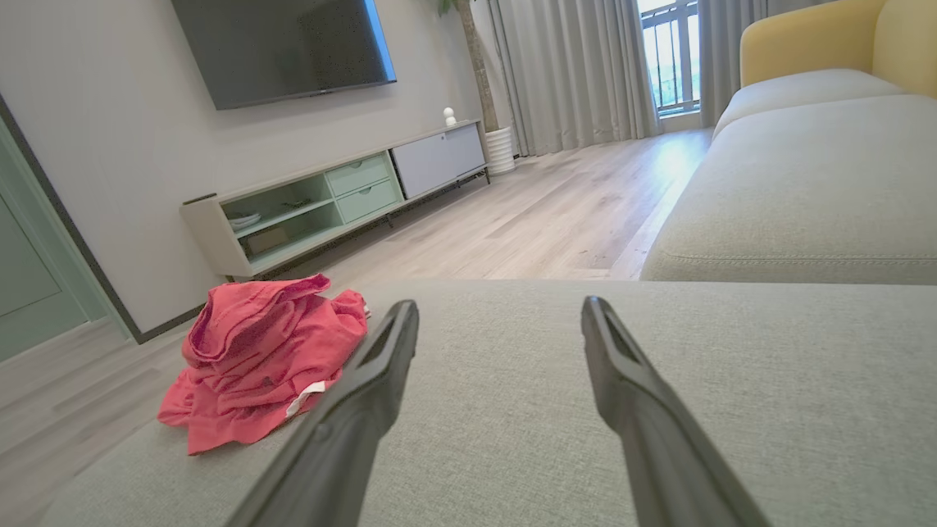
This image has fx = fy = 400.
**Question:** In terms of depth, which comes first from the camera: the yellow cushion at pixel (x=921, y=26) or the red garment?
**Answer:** red garment

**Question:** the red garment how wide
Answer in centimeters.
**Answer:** 10.6

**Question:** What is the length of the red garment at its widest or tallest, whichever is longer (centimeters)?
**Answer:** 16.6

